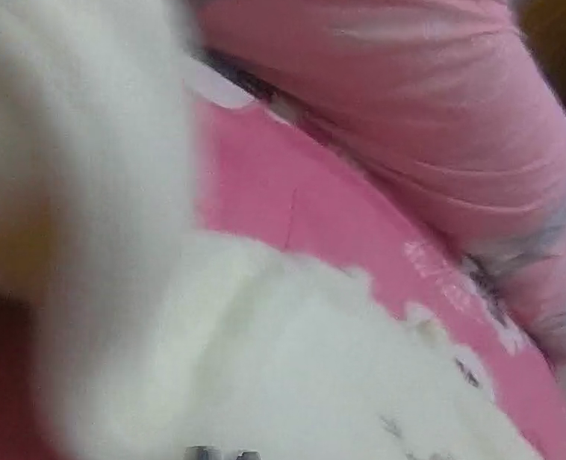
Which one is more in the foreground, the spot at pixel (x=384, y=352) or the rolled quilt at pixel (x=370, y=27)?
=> the spot at pixel (x=384, y=352)
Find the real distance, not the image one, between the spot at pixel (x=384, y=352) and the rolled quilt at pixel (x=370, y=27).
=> 32.5 cm
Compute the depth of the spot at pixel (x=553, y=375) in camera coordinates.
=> 102.9 cm
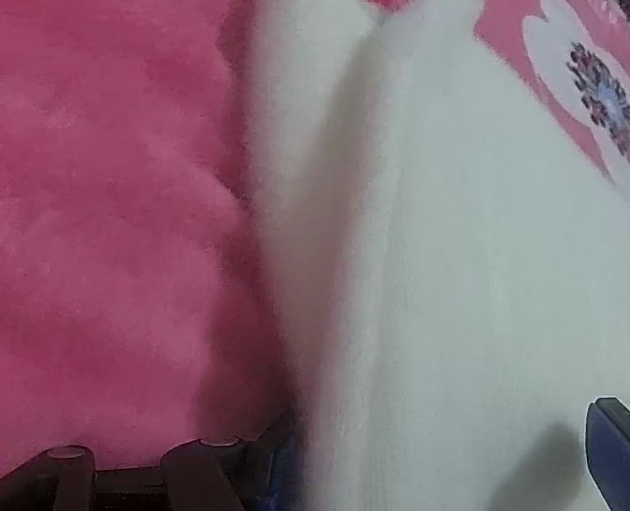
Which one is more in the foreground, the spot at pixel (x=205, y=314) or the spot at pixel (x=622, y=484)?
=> the spot at pixel (x=622, y=484)
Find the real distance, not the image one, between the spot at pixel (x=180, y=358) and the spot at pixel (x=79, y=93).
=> 6.1 cm
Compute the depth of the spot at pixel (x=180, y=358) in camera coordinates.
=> 13.4 cm
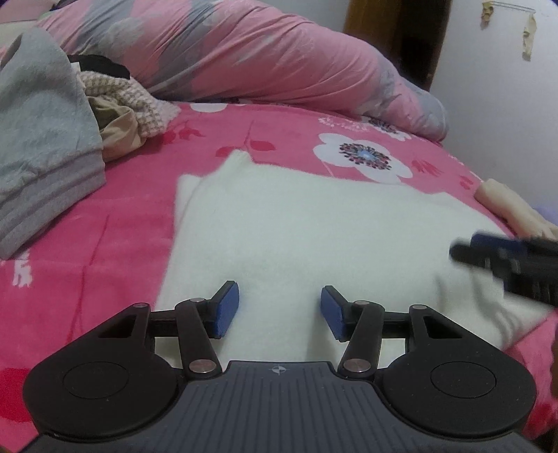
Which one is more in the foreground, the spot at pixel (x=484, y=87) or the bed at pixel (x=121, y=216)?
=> the bed at pixel (x=121, y=216)
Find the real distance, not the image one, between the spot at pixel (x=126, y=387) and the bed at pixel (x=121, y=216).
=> 22.3 cm
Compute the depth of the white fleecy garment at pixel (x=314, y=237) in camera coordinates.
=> 20.9 cm
